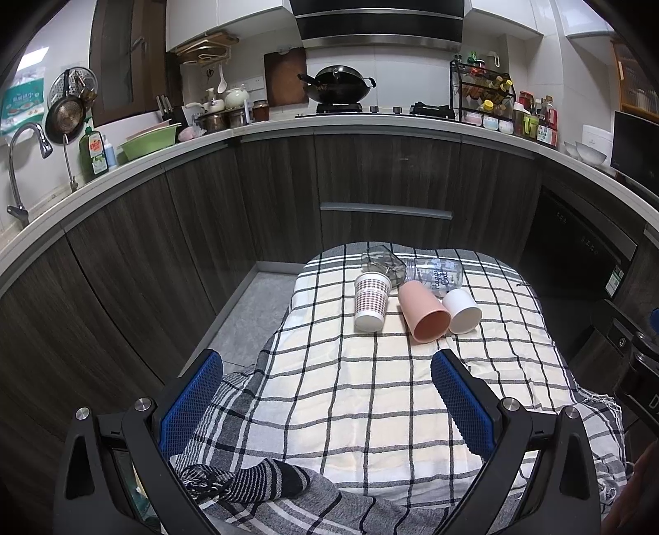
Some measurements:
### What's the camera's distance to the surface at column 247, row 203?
roughly 1155 millimeters

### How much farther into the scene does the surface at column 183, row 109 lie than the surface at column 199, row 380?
roughly 963 millimeters

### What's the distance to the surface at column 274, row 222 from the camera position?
roughly 1197 millimeters

